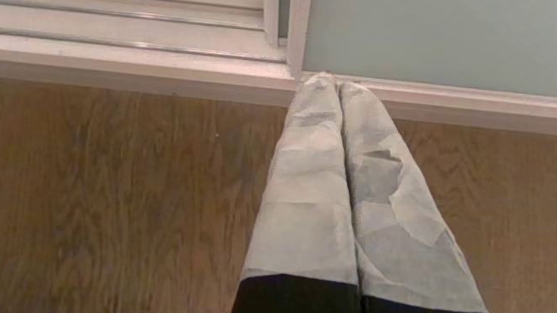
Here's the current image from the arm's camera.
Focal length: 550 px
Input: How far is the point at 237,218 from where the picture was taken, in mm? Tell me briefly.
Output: The camera is 706 millimetres from the point at 237,218.
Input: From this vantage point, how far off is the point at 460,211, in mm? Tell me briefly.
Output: That's 719 millimetres.
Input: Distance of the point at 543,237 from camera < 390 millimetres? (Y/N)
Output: N
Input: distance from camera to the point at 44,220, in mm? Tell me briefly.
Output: Estimated at 696 millimetres.
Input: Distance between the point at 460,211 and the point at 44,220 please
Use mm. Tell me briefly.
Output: Roughly 534 millimetres in a straight line.
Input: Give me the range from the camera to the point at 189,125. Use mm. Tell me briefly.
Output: It's roughly 734 millimetres from the lens.
